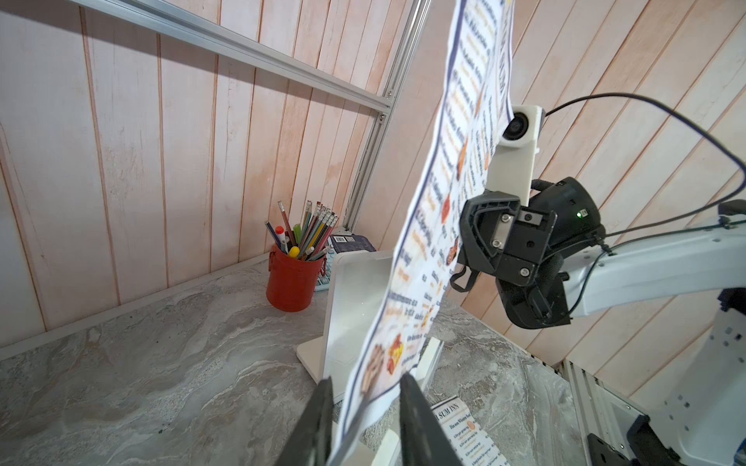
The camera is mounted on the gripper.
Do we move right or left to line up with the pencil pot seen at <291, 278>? Left
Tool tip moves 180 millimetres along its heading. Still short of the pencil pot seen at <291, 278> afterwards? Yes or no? Yes
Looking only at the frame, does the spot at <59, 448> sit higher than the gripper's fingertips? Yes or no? No
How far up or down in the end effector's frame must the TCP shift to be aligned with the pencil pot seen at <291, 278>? Down: 179 millimetres
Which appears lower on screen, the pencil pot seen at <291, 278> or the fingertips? The fingertips
